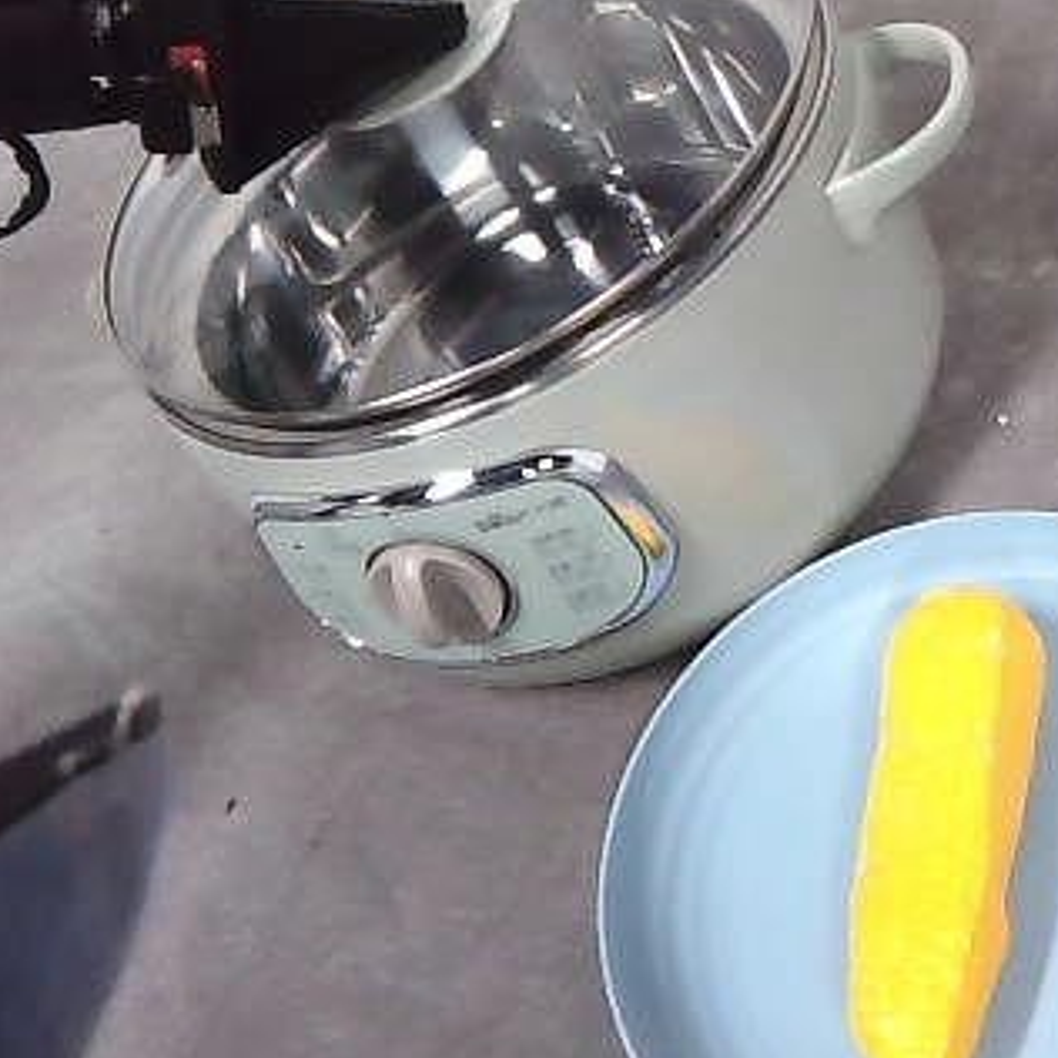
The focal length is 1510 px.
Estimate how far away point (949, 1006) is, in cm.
34.4
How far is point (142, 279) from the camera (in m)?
0.489
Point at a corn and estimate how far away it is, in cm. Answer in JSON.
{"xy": [949, 838], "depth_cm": 36.3}
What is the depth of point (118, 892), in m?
0.117
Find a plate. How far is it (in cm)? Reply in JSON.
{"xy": [714, 935], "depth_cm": 40.5}
